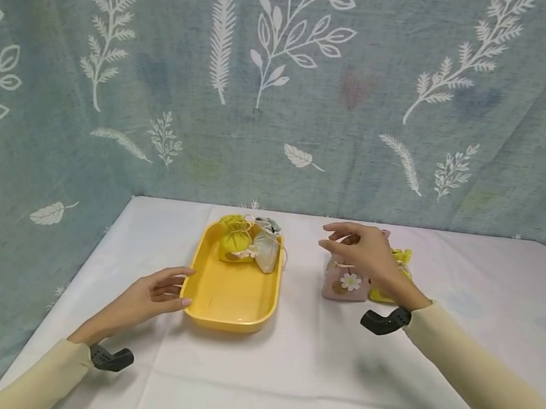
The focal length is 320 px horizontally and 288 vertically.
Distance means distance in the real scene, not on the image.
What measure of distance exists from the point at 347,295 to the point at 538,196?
0.474 meters

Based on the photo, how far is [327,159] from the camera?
71.1 cm

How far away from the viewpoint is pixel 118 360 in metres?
0.448

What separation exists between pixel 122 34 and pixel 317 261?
613 millimetres

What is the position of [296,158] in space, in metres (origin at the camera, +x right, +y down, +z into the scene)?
(0.050, -0.113, 0.713)

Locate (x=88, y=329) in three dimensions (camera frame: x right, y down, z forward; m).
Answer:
(-0.261, 0.197, 0.446)

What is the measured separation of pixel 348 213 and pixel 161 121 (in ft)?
1.611

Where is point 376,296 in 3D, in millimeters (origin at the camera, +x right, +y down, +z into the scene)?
(194, 193, 616)

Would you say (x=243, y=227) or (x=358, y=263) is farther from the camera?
(x=243, y=227)

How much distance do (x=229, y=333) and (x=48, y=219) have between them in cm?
37.3

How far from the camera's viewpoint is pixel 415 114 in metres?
0.632

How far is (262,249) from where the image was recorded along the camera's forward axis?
635mm

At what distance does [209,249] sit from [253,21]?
47.4 cm

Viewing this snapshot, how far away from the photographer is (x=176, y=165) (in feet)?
2.460

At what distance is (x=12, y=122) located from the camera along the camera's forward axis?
15.76 inches

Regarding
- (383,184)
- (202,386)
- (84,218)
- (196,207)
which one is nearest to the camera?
(202,386)

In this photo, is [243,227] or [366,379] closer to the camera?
[366,379]

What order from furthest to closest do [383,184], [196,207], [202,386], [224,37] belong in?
1. [196,207]
2. [383,184]
3. [224,37]
4. [202,386]

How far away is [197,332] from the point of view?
55.0 centimetres

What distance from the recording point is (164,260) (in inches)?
26.44

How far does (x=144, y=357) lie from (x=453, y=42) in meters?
0.765

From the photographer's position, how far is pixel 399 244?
29.91 inches

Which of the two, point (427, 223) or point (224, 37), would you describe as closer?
point (224, 37)
